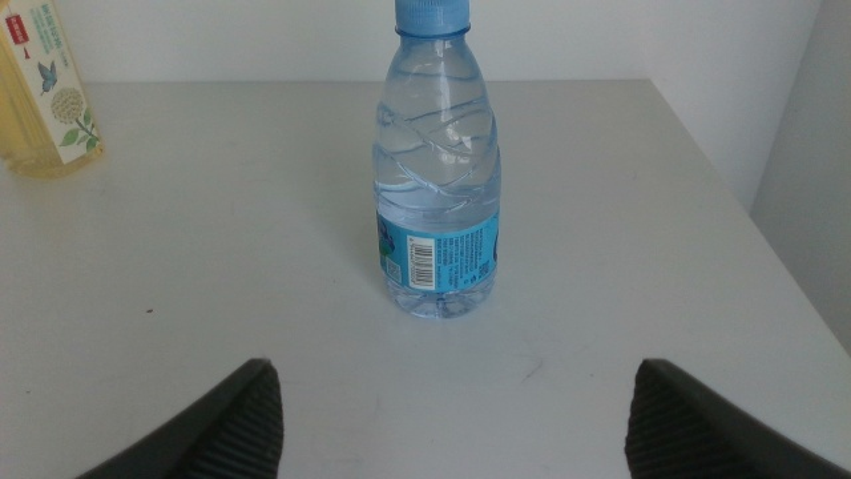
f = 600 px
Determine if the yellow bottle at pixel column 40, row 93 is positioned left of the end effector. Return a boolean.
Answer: True
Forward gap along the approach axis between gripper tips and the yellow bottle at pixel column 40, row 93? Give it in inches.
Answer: 13.4 in
